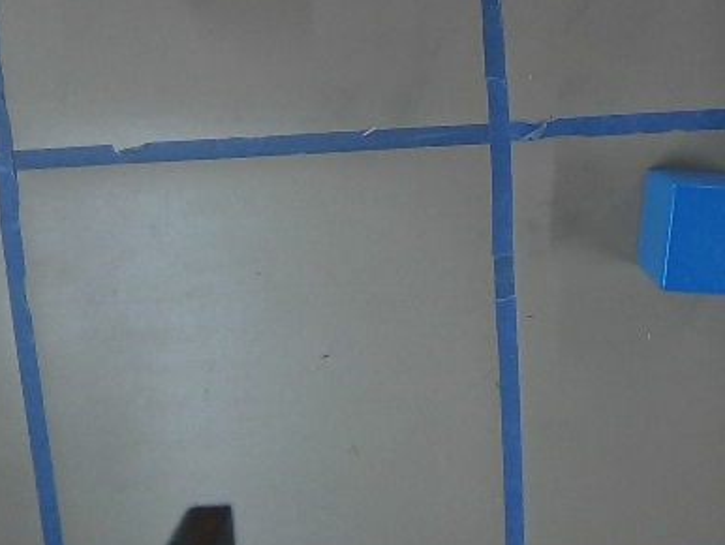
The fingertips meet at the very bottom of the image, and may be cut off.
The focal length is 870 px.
How do I get my jaws over to the blue block? Need all three directions.

right 10.9 centimeters / up 2.6 centimeters / forward 22.4 centimeters

